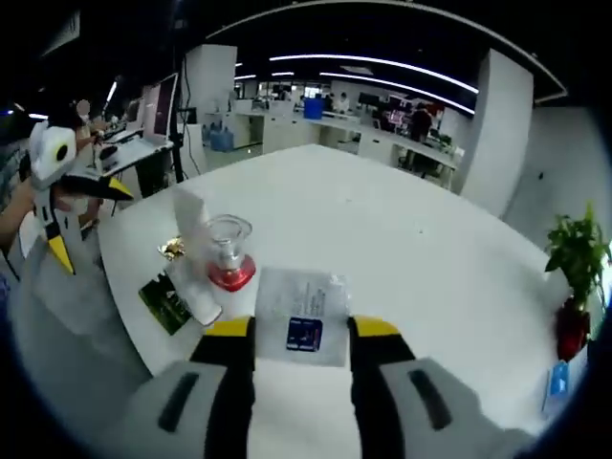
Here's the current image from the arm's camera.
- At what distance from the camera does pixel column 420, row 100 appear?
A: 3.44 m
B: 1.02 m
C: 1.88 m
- A
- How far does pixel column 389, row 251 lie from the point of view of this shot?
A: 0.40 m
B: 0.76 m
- A
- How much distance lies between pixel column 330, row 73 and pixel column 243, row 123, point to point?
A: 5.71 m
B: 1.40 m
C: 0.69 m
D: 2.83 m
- D
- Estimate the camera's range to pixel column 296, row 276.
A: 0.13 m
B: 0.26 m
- A
